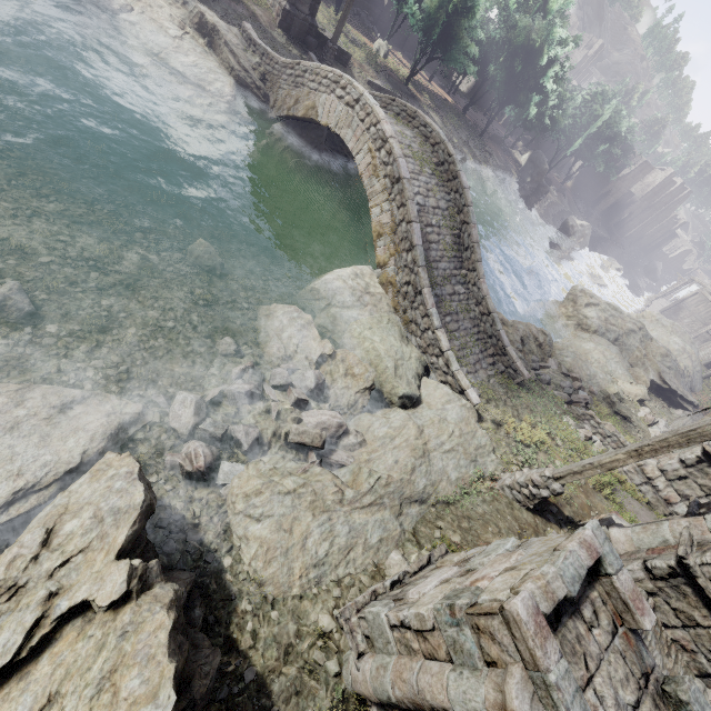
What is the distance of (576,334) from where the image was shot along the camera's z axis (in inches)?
871

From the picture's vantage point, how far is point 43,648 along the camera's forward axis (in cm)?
335

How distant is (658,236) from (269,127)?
96.1 meters

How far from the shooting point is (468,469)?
9.43 meters

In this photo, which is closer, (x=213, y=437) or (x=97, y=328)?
(x=213, y=437)

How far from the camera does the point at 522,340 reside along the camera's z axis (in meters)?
16.3

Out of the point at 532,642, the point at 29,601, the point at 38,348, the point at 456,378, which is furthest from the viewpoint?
the point at 456,378

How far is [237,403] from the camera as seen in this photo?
26.2ft

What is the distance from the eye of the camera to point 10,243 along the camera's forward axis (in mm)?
8203

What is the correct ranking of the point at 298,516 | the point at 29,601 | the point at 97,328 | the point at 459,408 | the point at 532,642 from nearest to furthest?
the point at 532,642, the point at 29,601, the point at 298,516, the point at 97,328, the point at 459,408

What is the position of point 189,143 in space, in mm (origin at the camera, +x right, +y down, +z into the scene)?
(-6490, -8269, 13891)

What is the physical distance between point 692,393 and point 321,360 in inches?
1278

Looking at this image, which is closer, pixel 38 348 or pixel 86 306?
pixel 38 348

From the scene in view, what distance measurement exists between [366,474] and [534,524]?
441cm

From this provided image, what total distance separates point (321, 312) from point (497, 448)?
696cm

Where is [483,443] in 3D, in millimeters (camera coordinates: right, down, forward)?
(3725, 2564, 10320)

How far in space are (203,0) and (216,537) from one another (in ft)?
78.9

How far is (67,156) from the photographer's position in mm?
10711

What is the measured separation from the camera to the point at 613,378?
18.7 metres

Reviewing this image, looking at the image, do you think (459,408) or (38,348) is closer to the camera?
(38,348)

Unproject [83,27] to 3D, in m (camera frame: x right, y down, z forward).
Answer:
(-10.09, -12.19, 13.20)

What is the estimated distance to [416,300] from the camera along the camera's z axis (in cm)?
1199

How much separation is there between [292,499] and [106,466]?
3.09 m
